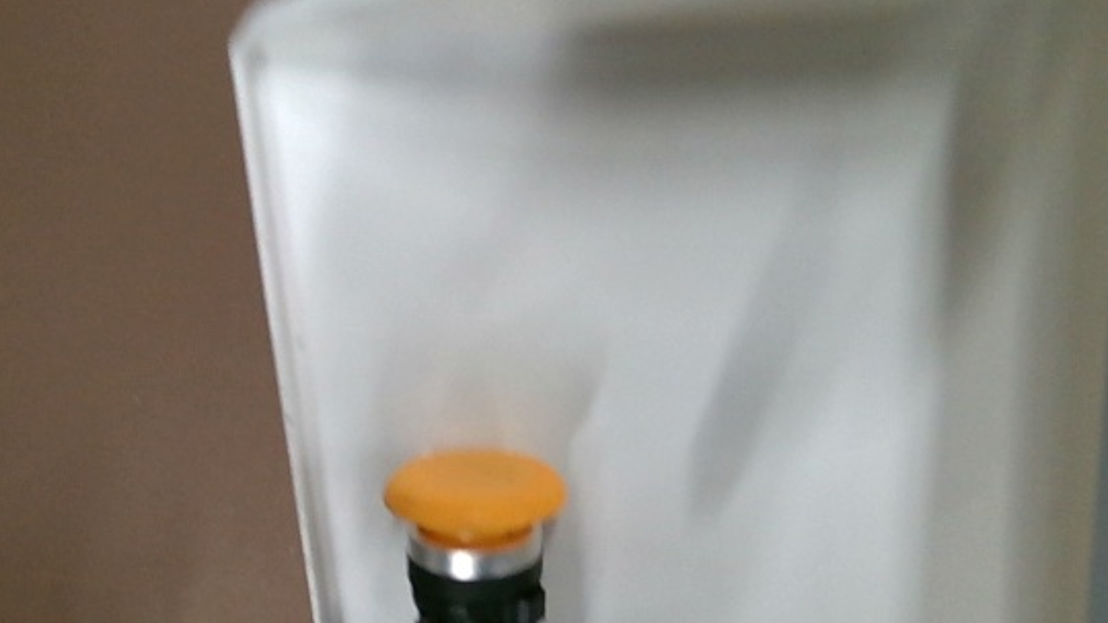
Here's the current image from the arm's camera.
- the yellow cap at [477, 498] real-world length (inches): 1.6
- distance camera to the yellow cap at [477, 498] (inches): 6.9
